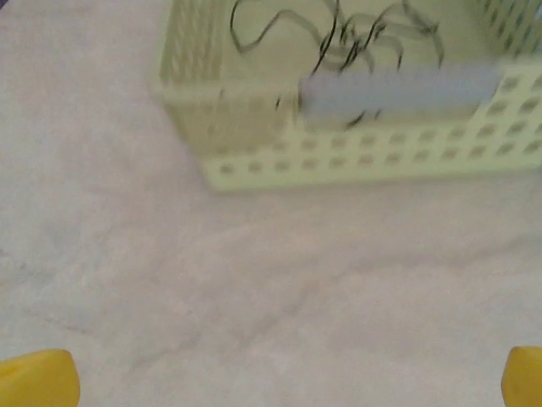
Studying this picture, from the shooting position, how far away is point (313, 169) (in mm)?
227

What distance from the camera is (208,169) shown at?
227mm

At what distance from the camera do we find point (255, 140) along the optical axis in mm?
204

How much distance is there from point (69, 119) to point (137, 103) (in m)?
0.049

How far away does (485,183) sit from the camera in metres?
0.233

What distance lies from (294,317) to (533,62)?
0.488 feet

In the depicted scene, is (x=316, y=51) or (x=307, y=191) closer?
(x=307, y=191)

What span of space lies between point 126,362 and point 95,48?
264 mm

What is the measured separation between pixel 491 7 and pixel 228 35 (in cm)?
18.8

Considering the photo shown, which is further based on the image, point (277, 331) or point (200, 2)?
point (200, 2)

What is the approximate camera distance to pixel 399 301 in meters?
0.200

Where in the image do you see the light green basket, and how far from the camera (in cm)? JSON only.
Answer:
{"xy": [378, 151], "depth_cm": 21.3}

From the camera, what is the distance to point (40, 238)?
24.5 cm

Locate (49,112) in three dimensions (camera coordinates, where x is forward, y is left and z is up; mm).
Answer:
(310, 159, 66)

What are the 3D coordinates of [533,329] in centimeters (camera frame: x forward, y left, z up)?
(18.5, -11.9, -5.7)

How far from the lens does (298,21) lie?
33.7cm

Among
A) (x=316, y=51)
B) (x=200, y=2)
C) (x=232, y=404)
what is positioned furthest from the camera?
(x=316, y=51)

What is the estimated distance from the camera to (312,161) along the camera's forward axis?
221 mm
